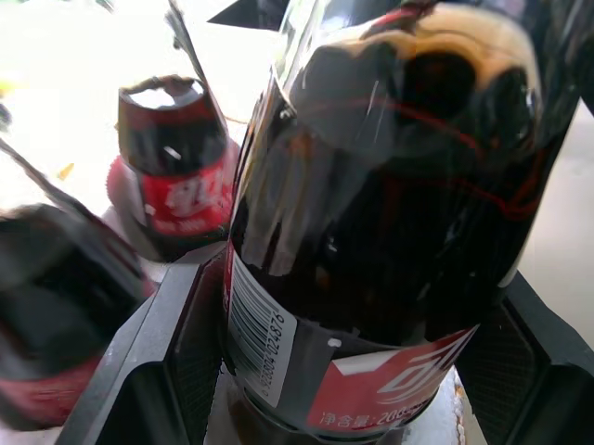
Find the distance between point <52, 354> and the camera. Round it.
4 inches
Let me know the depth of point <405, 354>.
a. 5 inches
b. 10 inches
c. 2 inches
c. 2 inches
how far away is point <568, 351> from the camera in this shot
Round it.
2 inches
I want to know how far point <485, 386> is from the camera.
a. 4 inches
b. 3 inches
b. 3 inches
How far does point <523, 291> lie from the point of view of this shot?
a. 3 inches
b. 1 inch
a. 3 inches
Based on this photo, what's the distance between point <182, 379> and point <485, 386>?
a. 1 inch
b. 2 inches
b. 2 inches
